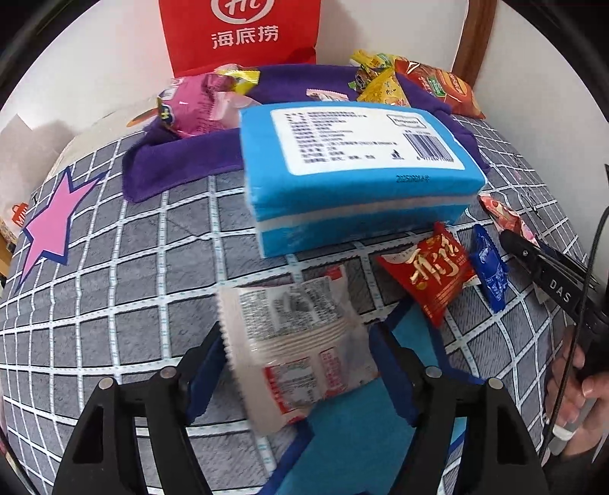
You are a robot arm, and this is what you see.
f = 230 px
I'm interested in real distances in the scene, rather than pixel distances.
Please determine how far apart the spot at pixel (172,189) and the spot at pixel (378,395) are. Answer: 0.205 meters
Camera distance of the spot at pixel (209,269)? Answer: 0.133 meters
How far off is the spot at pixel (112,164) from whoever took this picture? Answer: 0.185 meters
